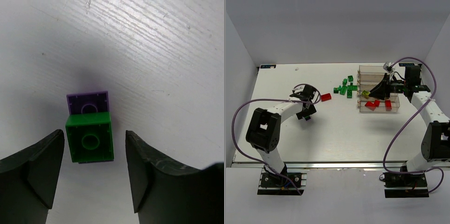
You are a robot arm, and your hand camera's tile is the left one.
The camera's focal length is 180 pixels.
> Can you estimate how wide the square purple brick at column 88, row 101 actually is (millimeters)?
My estimate is 15mm.
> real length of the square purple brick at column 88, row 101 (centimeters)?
It's 3.0cm long.
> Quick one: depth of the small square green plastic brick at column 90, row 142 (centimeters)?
The depth is 13.5cm.
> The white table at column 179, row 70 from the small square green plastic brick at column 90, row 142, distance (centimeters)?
Estimated: 9.5cm.
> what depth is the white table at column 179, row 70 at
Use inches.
Roughly 6.0in from the viewpoint.
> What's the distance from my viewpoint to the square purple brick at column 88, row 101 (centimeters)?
14.0cm from the camera.
